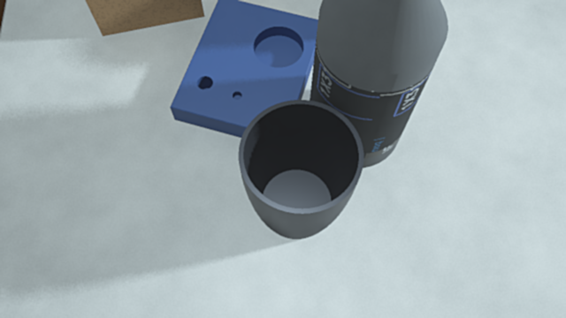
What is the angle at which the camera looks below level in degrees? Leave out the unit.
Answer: 66
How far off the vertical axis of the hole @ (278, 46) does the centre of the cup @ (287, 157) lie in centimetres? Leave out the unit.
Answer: 11
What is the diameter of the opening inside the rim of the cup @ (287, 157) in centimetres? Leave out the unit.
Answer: 6
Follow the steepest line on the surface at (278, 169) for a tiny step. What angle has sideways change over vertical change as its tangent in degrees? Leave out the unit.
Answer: 13
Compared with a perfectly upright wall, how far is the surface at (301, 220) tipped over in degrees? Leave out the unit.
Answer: 1
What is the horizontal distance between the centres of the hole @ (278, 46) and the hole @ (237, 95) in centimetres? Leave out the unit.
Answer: 5
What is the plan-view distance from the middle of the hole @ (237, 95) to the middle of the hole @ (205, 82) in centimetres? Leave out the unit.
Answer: 2
